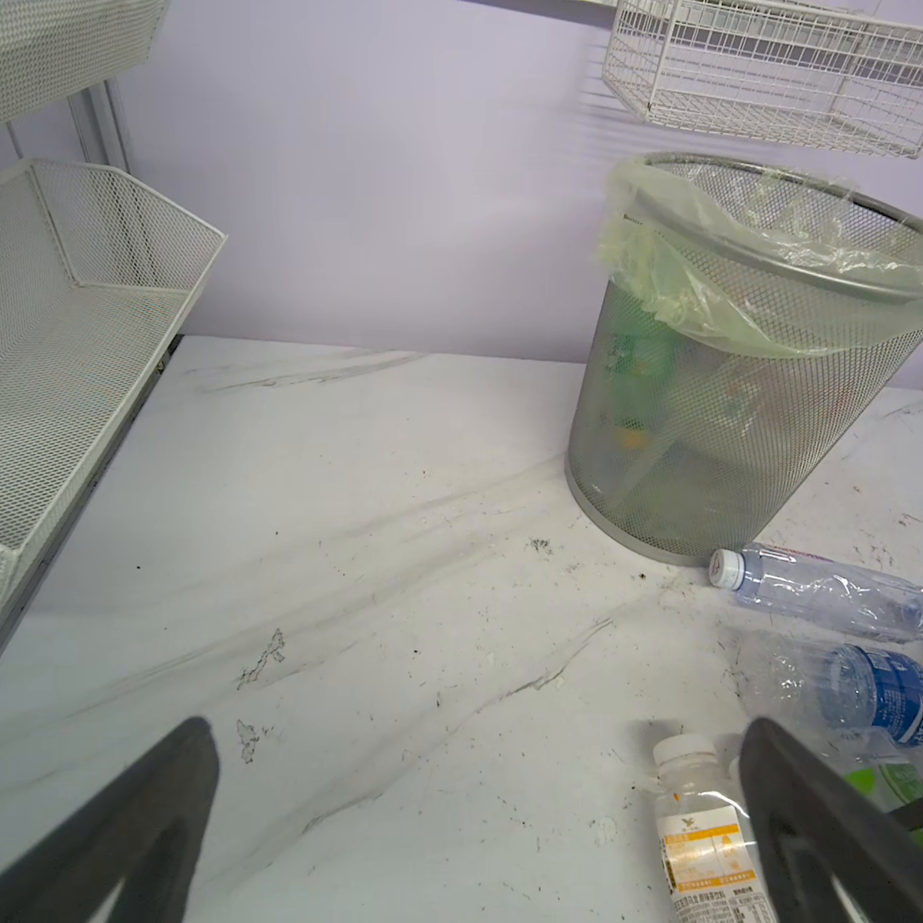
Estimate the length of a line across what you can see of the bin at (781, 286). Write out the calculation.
True size: about 31.9 cm
Edge pixels: (754, 537), (811, 177)
Size in pixels = sqrt((811 - 754)^2 + (537 - 177)^2) = 364 px
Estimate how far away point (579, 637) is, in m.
0.435
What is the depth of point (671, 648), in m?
0.439
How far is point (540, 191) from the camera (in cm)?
61.6
